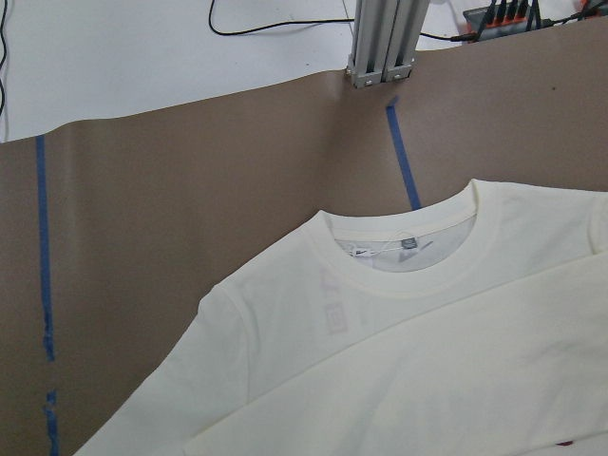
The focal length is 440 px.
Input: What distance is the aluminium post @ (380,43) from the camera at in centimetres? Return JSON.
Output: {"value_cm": 44.1}
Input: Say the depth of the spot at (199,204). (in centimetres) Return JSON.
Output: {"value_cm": 47.5}
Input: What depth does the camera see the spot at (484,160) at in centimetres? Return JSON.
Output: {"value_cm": 47.4}
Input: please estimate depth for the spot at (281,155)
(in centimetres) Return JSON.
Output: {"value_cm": 48.6}
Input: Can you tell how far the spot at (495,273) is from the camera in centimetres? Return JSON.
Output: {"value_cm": 44.0}
